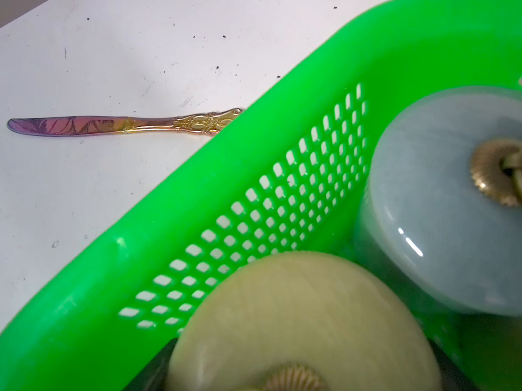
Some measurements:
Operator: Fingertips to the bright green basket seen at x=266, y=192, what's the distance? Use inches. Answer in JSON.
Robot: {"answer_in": 2.3}
